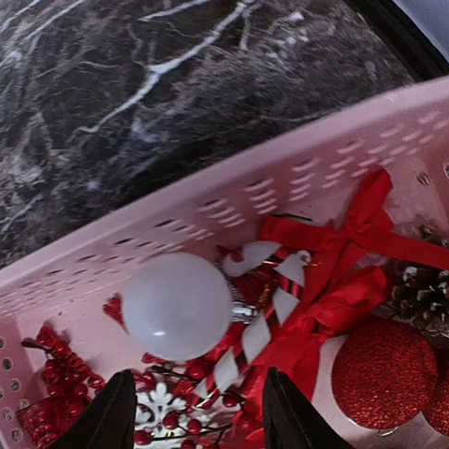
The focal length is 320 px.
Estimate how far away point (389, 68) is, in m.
0.14
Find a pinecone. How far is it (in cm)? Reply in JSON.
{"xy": [436, 299], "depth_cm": 10.6}
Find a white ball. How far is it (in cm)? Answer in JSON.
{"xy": [176, 299], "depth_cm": 12.3}
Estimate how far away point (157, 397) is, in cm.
15.4
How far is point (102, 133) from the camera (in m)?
0.18
